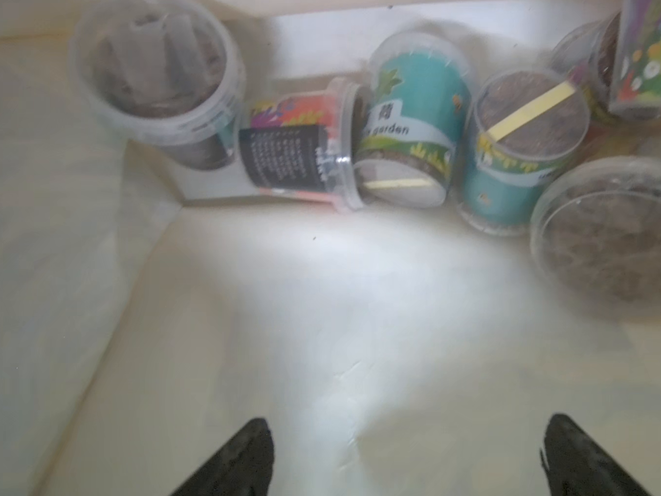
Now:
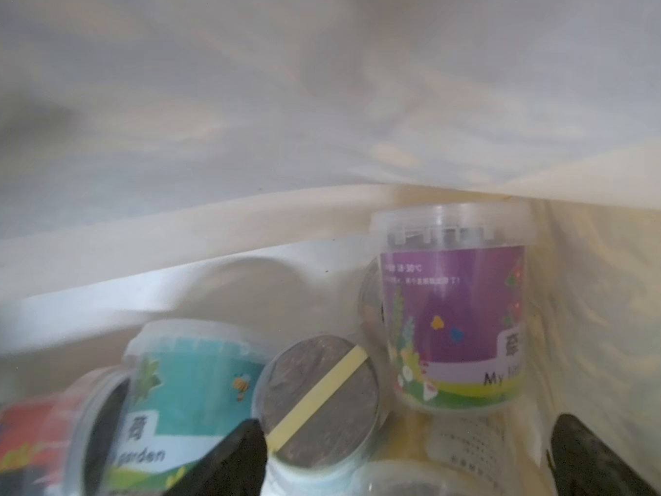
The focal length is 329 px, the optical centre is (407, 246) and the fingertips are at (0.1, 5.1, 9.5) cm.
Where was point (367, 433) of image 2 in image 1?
[573, 145]
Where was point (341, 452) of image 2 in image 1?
[551, 155]
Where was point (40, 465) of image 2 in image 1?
[325, 124]
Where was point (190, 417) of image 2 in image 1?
[425, 108]
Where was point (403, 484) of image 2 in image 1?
[619, 172]
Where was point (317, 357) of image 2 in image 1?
[526, 86]
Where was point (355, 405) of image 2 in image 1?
[563, 123]
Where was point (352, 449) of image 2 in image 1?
[559, 153]
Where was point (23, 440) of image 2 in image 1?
[309, 108]
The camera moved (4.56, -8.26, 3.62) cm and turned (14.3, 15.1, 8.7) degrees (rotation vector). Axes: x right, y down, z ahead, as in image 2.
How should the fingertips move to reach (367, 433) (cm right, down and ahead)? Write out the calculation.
Match in image 1: (573, 145)
Lens distortion: small, but non-square pixels can throw off triangulation
Estimated depth ≈ 13.5 cm
Right of the camera ≈ -1.7 cm
Down from the camera ≈ 7.1 cm
From the fingertips = (right, down, depth) - fingertips = (-1.7, 7.1, 13.5) - (0.1, 5.1, 9.5) = (-1.8, 2.0, 4.0) cm
Would the fingertips close on that exact spot? no
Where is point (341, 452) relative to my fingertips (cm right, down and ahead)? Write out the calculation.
Match in image 1: (551, 155)
Lens distortion: small, but non-square pixels can throw off triangulation
Estimated depth ≈ 13.2 cm
Right of the camera ≈ -2.6 cm
Down from the camera ≈ 7.7 cm
From the fingertips = (right, down, depth) - fingertips = (-2.6, 7.7, 13.2) - (0.1, 5.1, 9.5) = (-2.7, 2.6, 3.7) cm
Would the fingertips close on that exact spot? no
